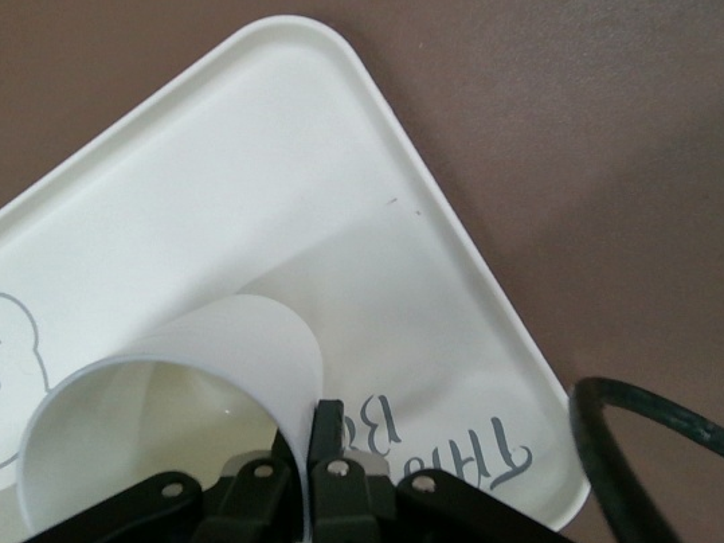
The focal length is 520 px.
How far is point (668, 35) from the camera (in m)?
0.184
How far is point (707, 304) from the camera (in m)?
0.188
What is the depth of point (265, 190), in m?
0.211
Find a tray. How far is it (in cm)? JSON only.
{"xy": [267, 175], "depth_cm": 21.1}
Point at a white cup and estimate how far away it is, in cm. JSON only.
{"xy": [202, 390], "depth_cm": 20.6}
